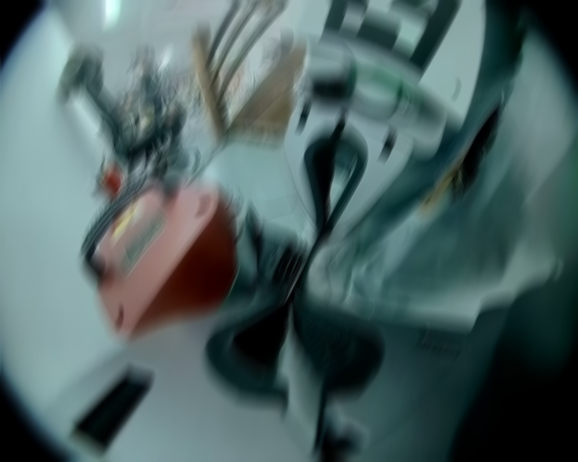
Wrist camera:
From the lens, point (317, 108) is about 87 millimeters away.
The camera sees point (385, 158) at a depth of 83 millimeters.
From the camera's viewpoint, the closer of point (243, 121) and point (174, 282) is point (174, 282).
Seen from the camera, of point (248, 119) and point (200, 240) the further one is point (248, 119).
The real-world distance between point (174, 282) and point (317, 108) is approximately 173 millimeters.
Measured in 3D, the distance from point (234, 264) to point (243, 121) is 1621 millimeters.
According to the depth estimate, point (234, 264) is 147 millimeters from the camera.
